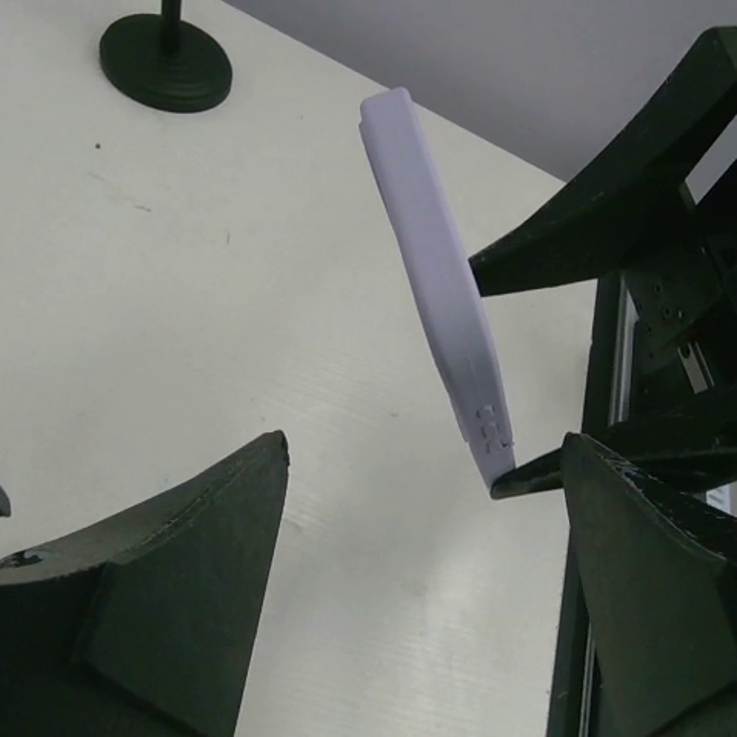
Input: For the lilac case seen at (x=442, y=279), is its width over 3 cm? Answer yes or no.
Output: No.
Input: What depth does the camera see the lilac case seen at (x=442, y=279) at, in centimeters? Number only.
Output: 12.4
